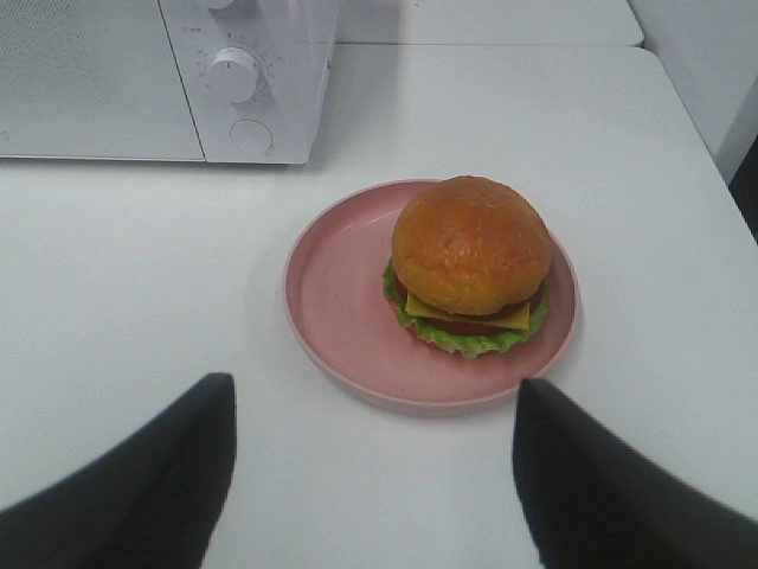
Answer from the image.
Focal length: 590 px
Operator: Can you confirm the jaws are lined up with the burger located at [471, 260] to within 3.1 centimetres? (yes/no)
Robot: no
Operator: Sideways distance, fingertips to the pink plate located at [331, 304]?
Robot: left 3.0 centimetres
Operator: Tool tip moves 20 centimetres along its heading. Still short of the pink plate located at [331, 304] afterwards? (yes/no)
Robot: yes
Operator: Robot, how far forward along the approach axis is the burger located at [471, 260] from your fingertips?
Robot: 22.0 centimetres
